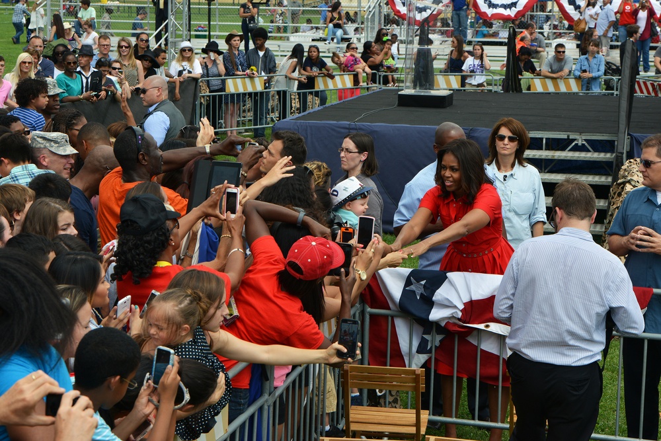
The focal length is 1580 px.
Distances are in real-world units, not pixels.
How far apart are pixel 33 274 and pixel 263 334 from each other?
3.16 metres

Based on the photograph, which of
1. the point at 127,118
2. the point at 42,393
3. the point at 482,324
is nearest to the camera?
the point at 42,393

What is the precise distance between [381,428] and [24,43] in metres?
59.9

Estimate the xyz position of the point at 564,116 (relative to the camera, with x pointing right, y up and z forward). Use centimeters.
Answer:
(362, 161, 2439)

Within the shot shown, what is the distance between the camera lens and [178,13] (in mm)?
68062

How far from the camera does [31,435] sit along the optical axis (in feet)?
15.4

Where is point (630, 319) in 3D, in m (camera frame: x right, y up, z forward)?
(1.55, -0.51, 8.16)

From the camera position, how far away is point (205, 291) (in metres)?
6.95

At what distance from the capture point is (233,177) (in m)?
9.86

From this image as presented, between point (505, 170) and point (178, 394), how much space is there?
7.09 meters

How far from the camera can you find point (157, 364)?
5.63 meters

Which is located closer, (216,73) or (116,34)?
(216,73)

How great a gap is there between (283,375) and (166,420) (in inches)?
108

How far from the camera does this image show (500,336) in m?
10.2

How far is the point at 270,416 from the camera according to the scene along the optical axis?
790 cm

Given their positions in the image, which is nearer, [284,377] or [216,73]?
[284,377]

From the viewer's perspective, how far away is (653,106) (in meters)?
27.1

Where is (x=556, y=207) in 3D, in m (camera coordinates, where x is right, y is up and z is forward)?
(1.24, 0.07, 8.66)

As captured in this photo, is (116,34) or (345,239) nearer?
(345,239)

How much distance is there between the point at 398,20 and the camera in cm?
6500

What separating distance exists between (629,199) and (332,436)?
2517 millimetres

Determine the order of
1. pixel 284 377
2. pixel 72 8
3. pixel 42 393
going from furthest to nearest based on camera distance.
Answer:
pixel 72 8 > pixel 284 377 > pixel 42 393

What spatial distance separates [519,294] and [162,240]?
197 cm
